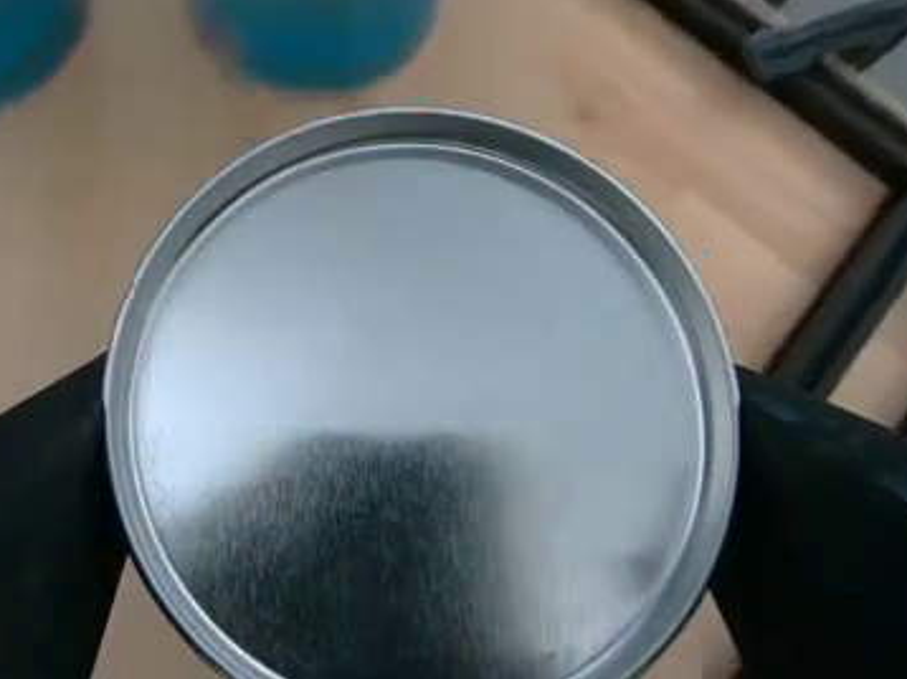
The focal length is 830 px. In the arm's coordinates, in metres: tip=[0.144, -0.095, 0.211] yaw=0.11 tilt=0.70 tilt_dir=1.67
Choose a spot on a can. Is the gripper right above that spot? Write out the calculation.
Can: pixel (419, 396)
Spot straight below the gripper: (414, 375)
Offset right in the picture ≈ -0.001 m
Offset up in the picture ≈ -0.005 m
Picture right, in the arm's axes = (cos(yaw), sin(yaw)) = (cos(0.11), sin(0.11)) = (0.994, 0.110)
Picture up, in the arm's axes = (-sin(yaw), cos(yaw)) = (-0.110, 0.994)
Move = offset right * picture right + offset up * picture up = -0.001 * (0.994, 0.110) + (-0.005) * (-0.110, 0.994) = (0.000, -0.005) m
Target = tip + move = (0.144, -0.095) + (0.000, -0.005) = (0.144, -0.100) m
Distance to move = sqrt(0.000^2 + (-0.005)^2) = 0.005 m
Lined up (within 0.02 m)? 0.005 < 0.02, so yes
